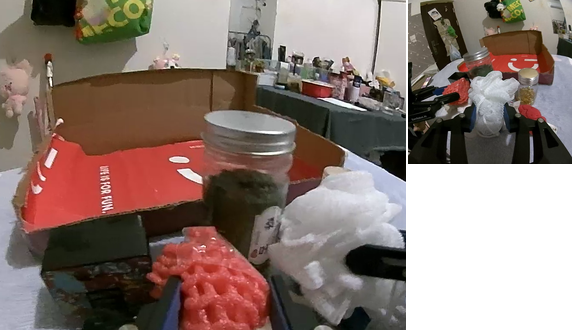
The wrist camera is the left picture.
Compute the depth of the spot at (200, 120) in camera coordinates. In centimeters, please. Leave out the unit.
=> 48.3
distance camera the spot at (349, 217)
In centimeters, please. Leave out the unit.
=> 12.9
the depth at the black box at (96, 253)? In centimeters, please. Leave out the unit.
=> 13.2
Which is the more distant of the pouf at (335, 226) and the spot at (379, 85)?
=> spot at (379, 85)
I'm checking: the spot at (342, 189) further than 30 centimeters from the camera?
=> No.
